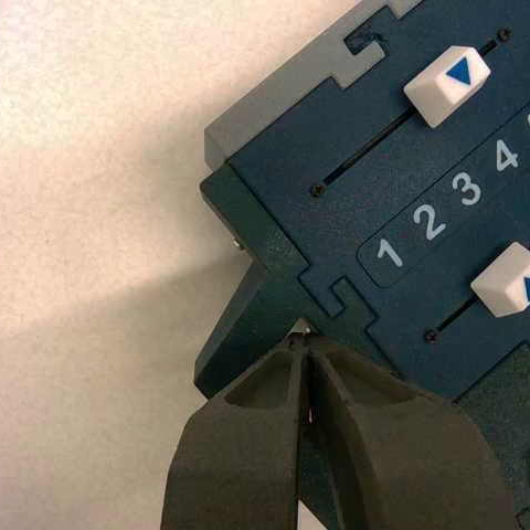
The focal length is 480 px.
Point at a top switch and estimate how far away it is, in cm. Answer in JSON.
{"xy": [442, 87], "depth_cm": 12.0}
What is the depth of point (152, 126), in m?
0.21
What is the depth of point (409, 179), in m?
0.14
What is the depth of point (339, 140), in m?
0.13
